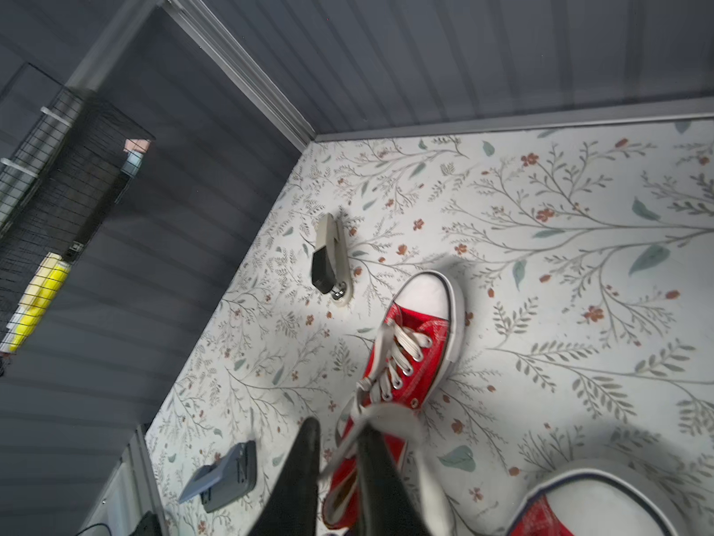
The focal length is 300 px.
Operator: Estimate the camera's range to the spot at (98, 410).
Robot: approx. 583mm
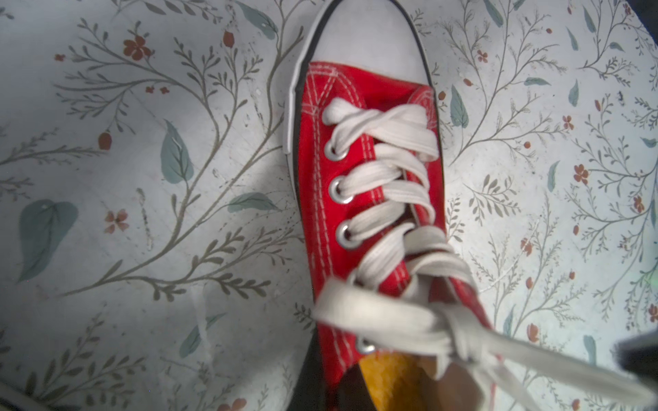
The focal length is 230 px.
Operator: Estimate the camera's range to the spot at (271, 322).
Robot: approx. 120mm
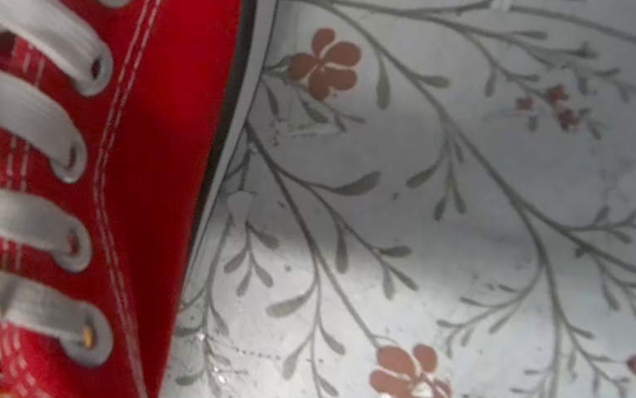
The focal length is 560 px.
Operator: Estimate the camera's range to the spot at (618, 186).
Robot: approx. 144mm
